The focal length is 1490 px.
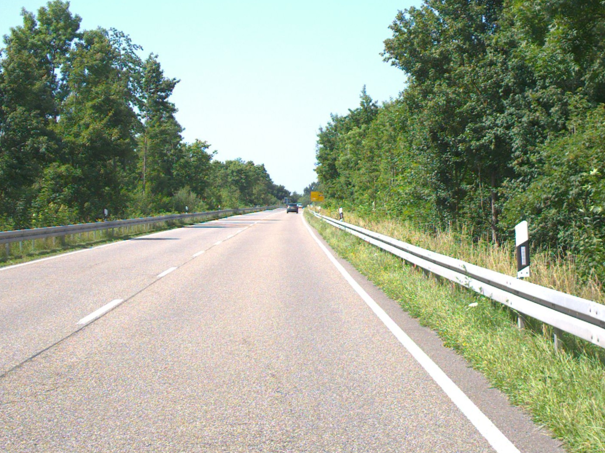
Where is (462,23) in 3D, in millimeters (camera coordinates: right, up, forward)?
(4692, 5914, 43423)

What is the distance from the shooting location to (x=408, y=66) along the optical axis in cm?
4508

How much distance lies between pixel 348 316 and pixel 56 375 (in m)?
7.35

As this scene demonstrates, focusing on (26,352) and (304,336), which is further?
(304,336)

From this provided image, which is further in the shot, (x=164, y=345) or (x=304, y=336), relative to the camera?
(x=304, y=336)

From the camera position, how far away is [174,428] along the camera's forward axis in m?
10.1

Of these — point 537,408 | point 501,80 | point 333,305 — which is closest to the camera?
point 537,408

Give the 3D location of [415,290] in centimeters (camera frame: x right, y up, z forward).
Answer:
(173, -98, 2278)

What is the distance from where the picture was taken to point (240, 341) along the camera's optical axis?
54.1ft

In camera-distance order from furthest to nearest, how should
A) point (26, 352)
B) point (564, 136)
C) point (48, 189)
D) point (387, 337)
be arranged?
point (48, 189) > point (564, 136) > point (387, 337) > point (26, 352)

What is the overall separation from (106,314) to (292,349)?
5316 mm

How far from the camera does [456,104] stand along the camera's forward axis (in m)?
43.9

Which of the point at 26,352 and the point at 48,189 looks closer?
the point at 26,352

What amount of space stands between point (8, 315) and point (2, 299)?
350 cm

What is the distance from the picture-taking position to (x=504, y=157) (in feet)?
143

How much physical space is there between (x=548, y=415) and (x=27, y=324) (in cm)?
1005

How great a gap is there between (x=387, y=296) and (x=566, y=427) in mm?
14813

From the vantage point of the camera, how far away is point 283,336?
56.2 feet

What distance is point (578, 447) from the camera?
9081mm

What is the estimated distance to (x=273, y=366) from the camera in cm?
1404

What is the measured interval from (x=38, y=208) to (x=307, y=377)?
5775cm

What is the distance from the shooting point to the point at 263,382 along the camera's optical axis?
12.7m

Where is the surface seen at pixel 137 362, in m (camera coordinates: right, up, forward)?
(-1.58, -1.30, 14.23)
